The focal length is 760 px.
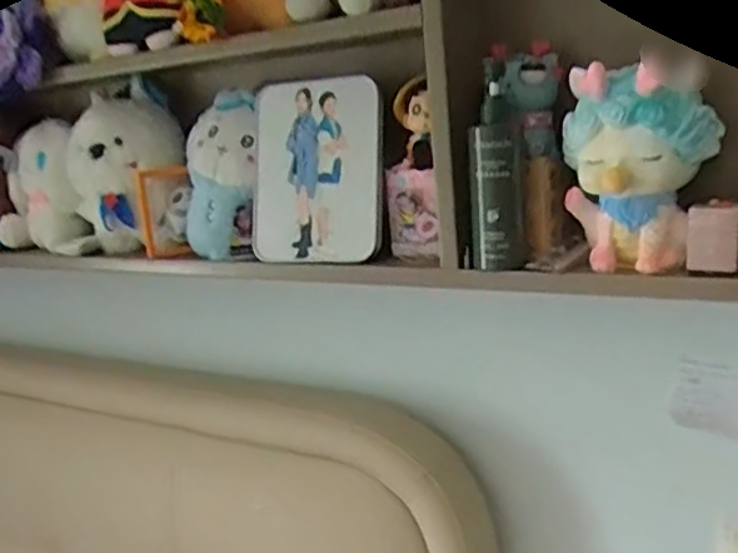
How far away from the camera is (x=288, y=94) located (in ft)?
2.656

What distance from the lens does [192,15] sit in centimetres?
79.6

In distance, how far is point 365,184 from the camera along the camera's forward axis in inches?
31.19

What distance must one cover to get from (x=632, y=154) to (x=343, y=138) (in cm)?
30.0

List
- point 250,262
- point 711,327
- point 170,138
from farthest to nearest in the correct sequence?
1. point 170,138
2. point 250,262
3. point 711,327

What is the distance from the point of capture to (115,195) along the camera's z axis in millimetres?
964

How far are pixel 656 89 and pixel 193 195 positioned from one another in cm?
52.3

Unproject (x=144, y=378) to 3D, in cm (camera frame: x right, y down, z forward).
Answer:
(-40.3, 18.3, 135.9)

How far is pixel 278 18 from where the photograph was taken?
0.819 metres

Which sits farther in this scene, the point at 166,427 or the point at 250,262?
the point at 166,427

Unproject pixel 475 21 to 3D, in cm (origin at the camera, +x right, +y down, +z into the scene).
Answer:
(10.3, -24.5, 72.9)

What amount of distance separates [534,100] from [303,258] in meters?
0.290

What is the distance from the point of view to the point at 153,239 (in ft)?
3.145

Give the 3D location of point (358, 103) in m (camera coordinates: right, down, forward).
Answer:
(-0.011, -0.180, 0.787)

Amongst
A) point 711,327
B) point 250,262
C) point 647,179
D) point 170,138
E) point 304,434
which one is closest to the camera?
point 647,179

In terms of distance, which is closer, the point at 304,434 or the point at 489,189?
the point at 489,189

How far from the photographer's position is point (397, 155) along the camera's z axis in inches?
31.10

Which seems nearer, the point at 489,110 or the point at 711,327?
the point at 489,110

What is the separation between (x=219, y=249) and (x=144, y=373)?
577mm

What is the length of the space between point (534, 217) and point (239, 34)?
1.217 ft

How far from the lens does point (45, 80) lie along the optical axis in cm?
98.3

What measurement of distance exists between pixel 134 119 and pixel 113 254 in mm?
190

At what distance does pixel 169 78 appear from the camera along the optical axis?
93.1 centimetres
